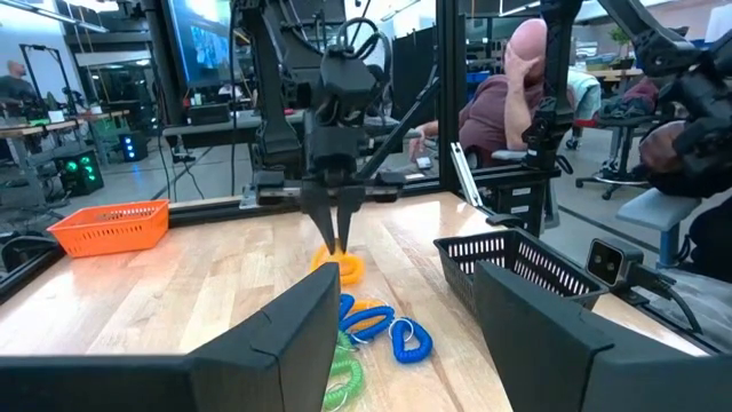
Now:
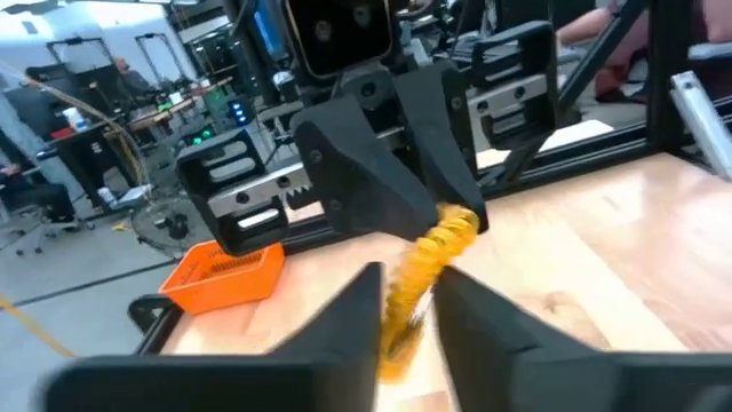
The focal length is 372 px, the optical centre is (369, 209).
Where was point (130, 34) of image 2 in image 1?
[16, 41]
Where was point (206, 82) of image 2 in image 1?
[97, 110]
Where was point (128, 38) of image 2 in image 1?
[9, 43]
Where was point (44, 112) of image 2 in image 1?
out of view
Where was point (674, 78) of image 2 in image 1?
[451, 144]
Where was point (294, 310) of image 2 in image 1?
[171, 256]
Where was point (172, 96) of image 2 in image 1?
[51, 113]
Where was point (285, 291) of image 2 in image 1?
[165, 246]
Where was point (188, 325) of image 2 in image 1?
[65, 266]
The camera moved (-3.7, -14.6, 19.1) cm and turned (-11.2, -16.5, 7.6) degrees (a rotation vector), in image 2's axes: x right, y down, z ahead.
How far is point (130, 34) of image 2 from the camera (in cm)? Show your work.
Same point in image 1: (16, 41)
Lens distortion: small
With the camera's turn undone = (16, 41) rotated by (11.2, 16.5, -7.6) degrees = (139, 29)
Parallax in x = 139 − 130 = 9 px, too small to triangulate
Depth ≈ 418.2 cm
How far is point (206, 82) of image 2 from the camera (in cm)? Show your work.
Same point in image 1: (97, 110)
Lens distortion: small
With the camera's turn undone = (97, 110) rotated by (11.2, 16.5, -7.6) degrees = (212, 77)
Parallax in x = 212 − 206 = 6 px, too small to triangulate
Depth ≈ 468.6 cm
